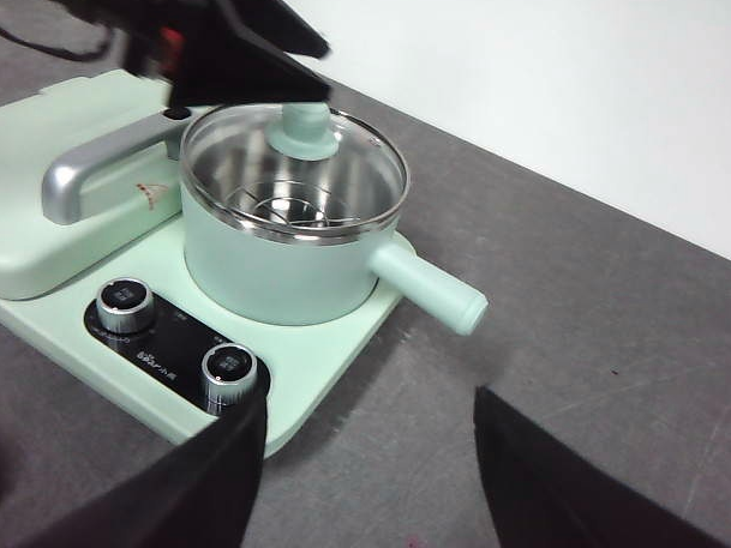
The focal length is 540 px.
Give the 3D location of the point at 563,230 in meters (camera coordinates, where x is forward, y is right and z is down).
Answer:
(0.646, 0.236, -0.052)

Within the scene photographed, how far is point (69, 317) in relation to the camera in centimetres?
35.0

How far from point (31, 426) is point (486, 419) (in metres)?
0.35

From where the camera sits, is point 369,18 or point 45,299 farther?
point 369,18

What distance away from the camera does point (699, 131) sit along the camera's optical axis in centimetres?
62.6

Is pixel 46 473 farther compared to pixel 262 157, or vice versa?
pixel 262 157

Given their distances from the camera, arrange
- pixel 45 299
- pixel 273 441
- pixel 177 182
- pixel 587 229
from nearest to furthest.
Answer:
pixel 273 441, pixel 45 299, pixel 177 182, pixel 587 229

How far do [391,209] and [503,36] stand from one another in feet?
1.42

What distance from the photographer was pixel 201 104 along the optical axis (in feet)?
1.06

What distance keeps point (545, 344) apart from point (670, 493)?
0.498 ft

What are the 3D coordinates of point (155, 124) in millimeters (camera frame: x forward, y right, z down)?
(402, -154, -111)

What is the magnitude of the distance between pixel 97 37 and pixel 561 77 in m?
0.61

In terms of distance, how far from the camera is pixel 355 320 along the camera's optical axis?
1.321 feet

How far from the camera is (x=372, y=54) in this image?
0.77 meters

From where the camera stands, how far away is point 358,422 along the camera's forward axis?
1.330 feet

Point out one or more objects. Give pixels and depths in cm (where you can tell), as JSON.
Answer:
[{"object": "glass lid", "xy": [336, 172]}, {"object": "grey desk", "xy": [600, 327], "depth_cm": 53.7}, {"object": "steamer", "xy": [291, 258], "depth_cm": 34.0}]

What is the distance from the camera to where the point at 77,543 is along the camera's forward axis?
68mm

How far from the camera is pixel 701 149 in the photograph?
63.5cm
